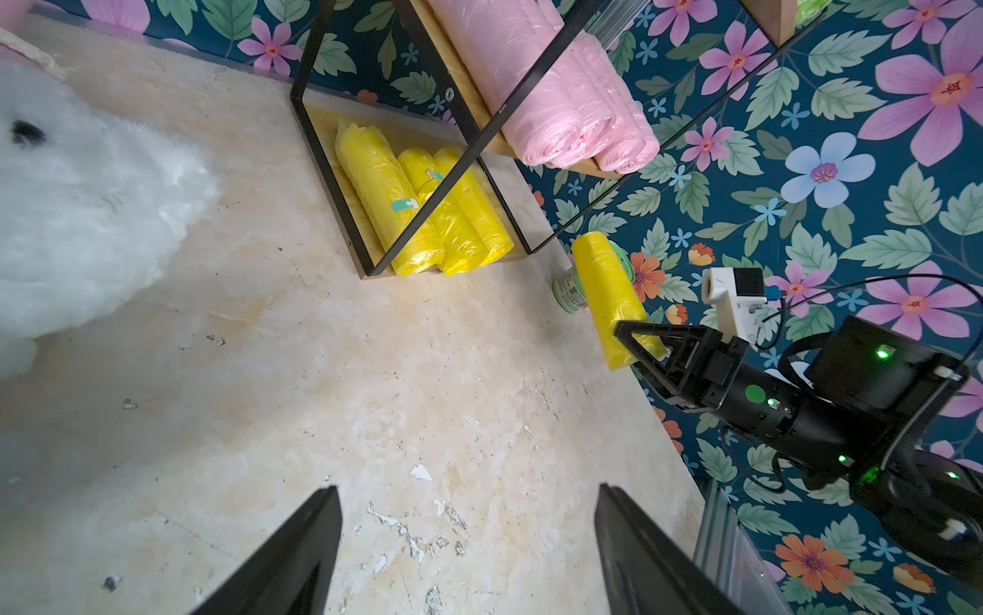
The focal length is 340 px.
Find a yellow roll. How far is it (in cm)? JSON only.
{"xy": [609, 291], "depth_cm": 36.8}
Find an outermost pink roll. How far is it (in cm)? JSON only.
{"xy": [489, 31], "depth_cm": 22.0}
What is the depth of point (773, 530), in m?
0.59
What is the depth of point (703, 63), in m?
0.54
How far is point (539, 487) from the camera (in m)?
0.36
